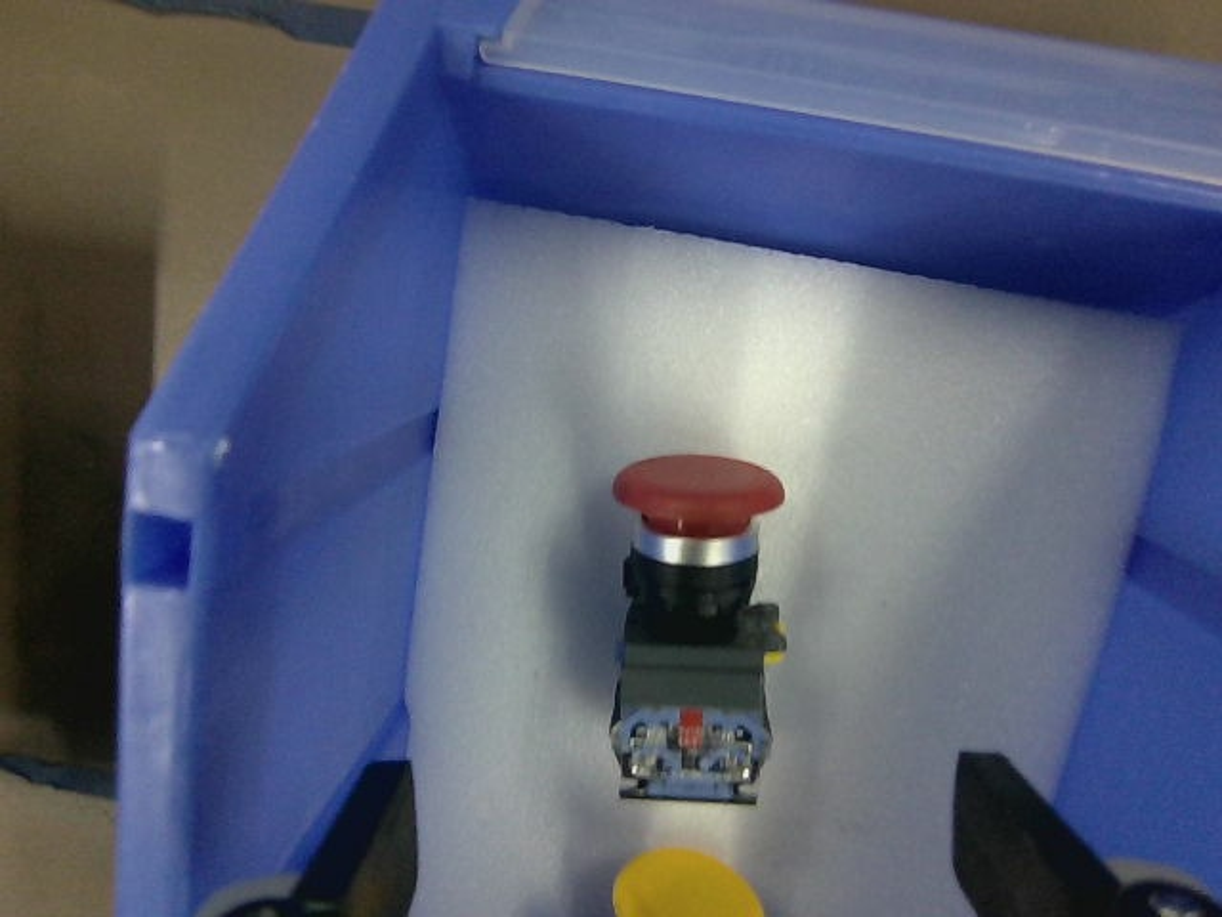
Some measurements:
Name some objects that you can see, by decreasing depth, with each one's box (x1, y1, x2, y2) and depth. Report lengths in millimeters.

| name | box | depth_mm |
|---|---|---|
| red emergency stop button | [613, 455, 785, 539] | 196 |
| blue plastic bin | [118, 0, 1222, 917] | 136 |

